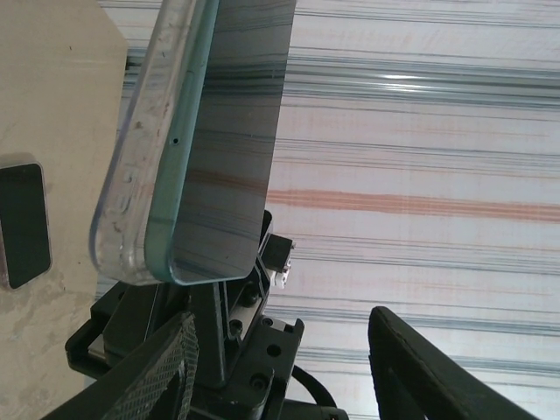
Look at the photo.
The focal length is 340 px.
The camera sees point [339, 275] at a depth of 67.0 cm.
The distance between the lens and point [334, 231] is 68.0 cm.
Looking through the camera, point [395, 27] is about 56.3 cm away.
